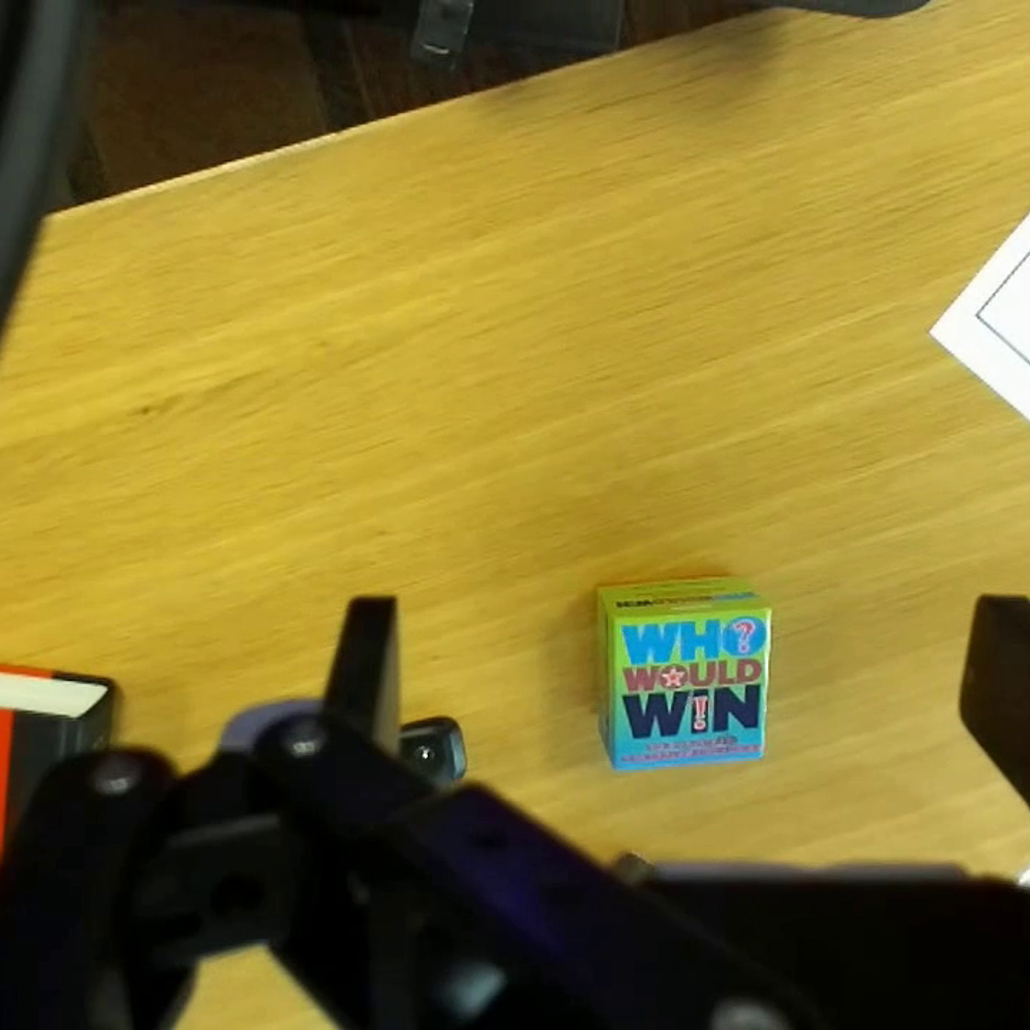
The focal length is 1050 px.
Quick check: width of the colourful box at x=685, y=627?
About 9.3 cm.

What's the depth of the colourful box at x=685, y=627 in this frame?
About 56.5 cm.

